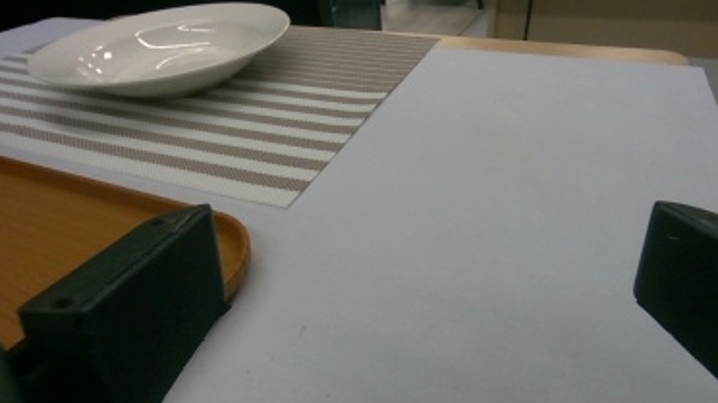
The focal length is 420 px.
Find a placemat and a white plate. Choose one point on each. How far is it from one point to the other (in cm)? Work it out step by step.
Placemat: at (242, 141), depth ≈ 28.9 cm
White plate: at (159, 54), depth ≈ 41.2 cm
Offset in the image plane ≈ 17.1 cm
Depth offset = 41.2 − 28.9 = 12.3 cm
Distance = √(offset in the image plane² + depth offset²) = √(17.1² + 12.3²) = 21.1 cm
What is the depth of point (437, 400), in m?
0.142
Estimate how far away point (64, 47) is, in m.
0.370
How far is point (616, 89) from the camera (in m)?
0.320
